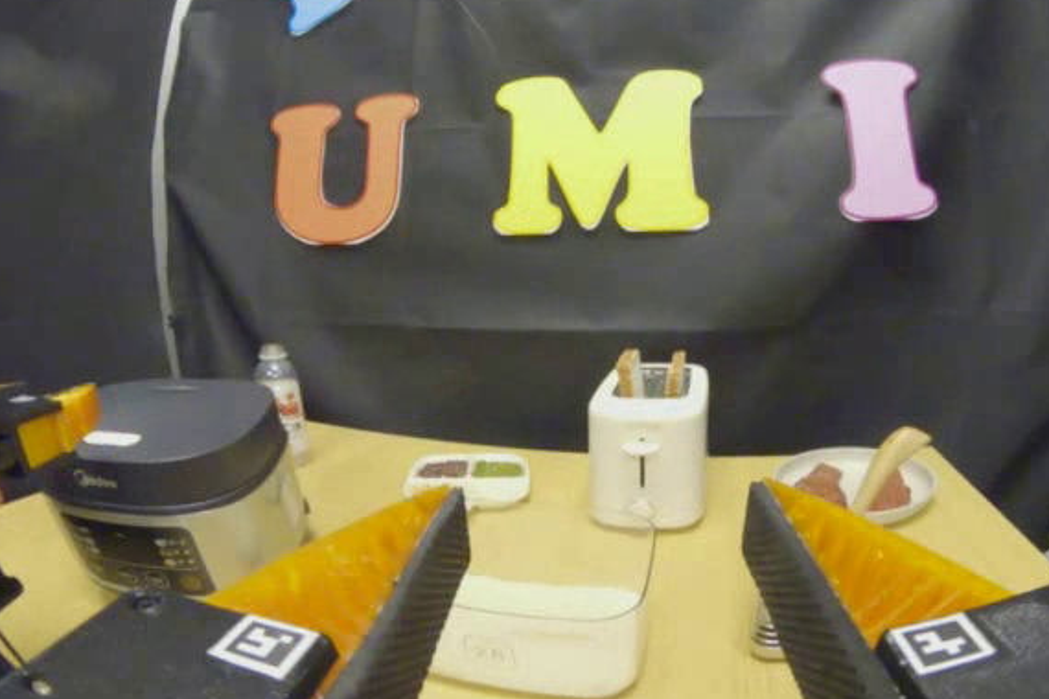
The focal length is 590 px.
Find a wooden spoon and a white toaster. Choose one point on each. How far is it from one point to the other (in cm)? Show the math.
Wooden spoon: pixel (904, 442), depth: about 39.6 cm
White toaster: pixel (641, 429), depth: about 57.8 cm
Difference across the image: about 19.6 cm
Depth difference = 57.8 - 39.6 = 18.2 cm
Total distance = sqrt(difference across the image^2 + depth difference^2) = sqrt(19.6^2 + 18.2^2) = 26.7 cm
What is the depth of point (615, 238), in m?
0.93
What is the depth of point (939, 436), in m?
0.83
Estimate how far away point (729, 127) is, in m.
0.92
